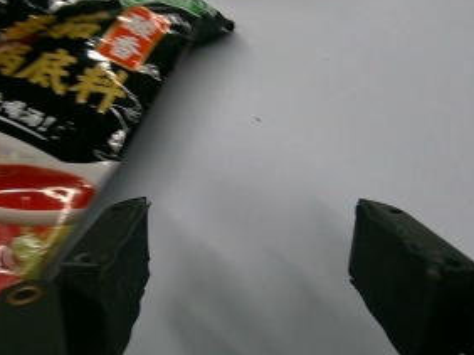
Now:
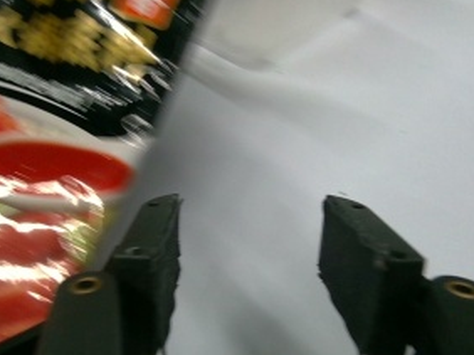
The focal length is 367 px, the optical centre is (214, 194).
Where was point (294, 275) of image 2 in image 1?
[203, 201]
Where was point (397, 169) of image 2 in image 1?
[318, 96]
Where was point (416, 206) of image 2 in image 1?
[332, 131]
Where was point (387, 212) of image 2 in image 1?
[303, 138]
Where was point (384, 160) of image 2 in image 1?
[305, 87]
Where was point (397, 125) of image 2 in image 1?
[323, 53]
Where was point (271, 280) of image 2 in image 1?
[178, 206]
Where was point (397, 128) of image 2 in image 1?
[323, 56]
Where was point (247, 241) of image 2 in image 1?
[157, 169]
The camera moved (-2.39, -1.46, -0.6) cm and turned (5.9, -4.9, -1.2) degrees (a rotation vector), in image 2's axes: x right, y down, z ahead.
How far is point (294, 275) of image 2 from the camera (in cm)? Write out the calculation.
Match in image 1: (203, 201)
Lens distortion: small
Without the rotation = (203, 201) rotated by (-5.9, 4.9, 1.2) degrees = (234, 239)
Disparity in x = 234 − 294 = -60 px
Pixels from centre = 234 − 214 = 20 px
Depth = (focal length × move right − pixels from centre × move ahead) ÷ disparity = (367 × (-2.39) − 20 × (-0.6)) ÷ (-60) = (-877.13 − (-12)) ÷ (-60) = -865.13 ÷ (-60) = 14.4 cm
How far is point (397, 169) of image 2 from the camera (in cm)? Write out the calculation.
Match in image 1: (318, 96)
Lens distortion: small
Without the rotation = (318, 96) rotated by (-5.9, 4.9, 1.2) degrees = (352, 136)
Disparity in x = 352 − 397 = -45 px
Pixels from centre = 352 − 214 = 138 px
Depth = (focal length × move right − pixels from centre × move ahead) ÷ disparity = (367 × (-2.39) − 138 × (-0.6)) ÷ (-45) = (-877.13 − (-82.8)) ÷ (-45) = -794.33 ÷ (-45) = 17.7 cm
